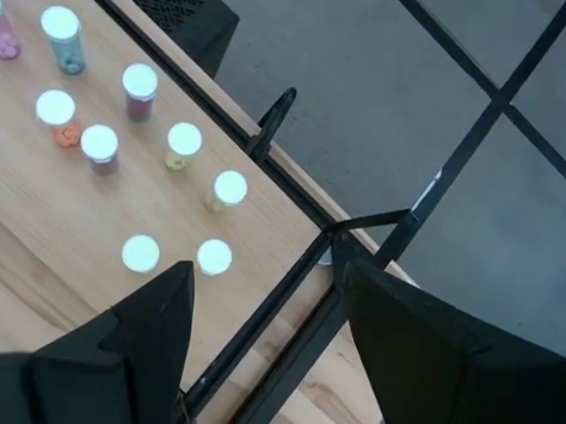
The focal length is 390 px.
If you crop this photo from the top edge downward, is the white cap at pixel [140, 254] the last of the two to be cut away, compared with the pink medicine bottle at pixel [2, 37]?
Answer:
yes
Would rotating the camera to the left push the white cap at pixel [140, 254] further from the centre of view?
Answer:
no
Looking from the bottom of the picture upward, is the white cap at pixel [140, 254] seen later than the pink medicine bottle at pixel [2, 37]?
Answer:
no
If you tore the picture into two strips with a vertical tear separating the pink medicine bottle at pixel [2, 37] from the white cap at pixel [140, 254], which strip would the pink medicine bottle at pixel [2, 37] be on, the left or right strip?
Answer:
left
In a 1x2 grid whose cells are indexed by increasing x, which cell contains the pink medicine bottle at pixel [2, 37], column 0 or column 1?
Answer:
column 0
